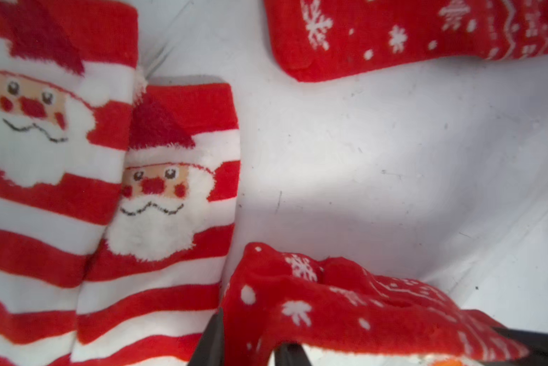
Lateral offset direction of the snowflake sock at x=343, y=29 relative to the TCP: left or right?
I'd say right.
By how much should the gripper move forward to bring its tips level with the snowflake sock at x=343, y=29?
Roughly 0.087m ahead of the tips.
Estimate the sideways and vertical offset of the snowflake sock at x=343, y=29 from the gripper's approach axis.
Go 0.048m right and 0.103m up.
